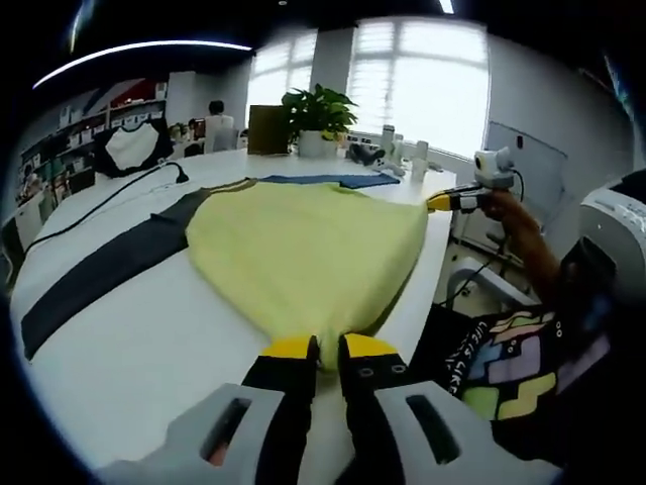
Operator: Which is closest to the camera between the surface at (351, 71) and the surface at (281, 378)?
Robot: the surface at (281, 378)
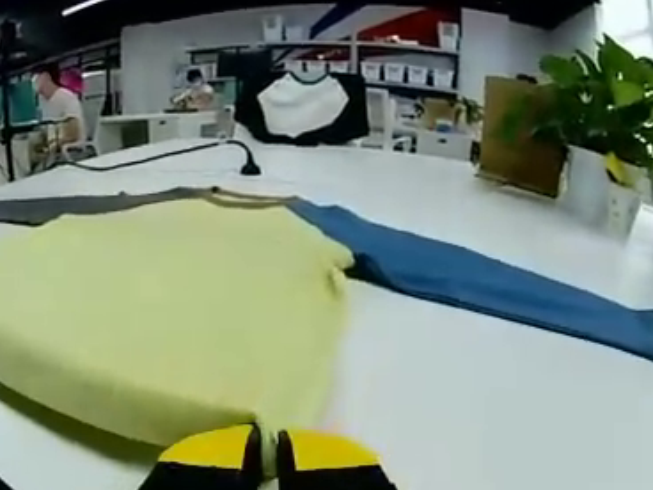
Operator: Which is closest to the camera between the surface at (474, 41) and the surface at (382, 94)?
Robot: the surface at (382, 94)
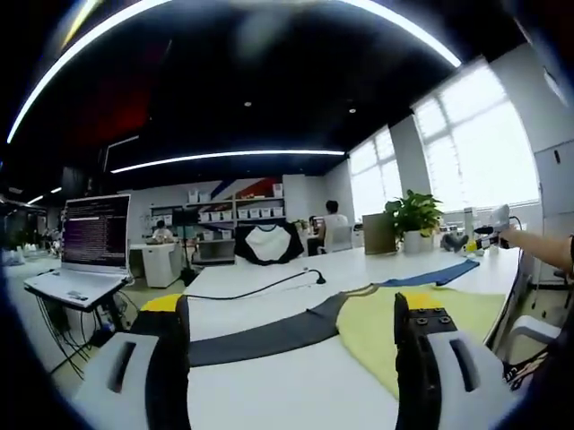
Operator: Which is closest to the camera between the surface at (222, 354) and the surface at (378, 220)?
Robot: the surface at (222, 354)
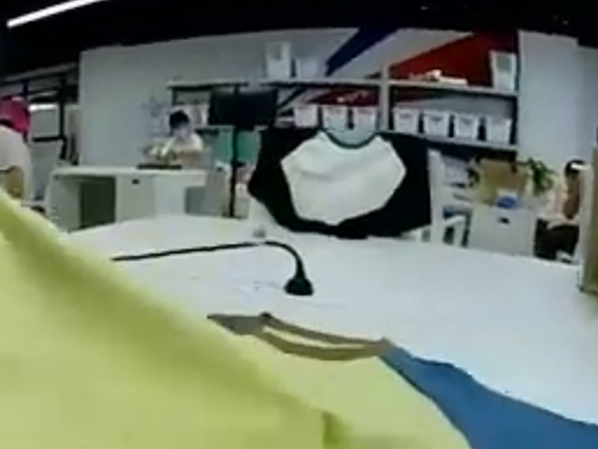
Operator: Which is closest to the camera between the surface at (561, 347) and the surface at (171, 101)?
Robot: the surface at (561, 347)
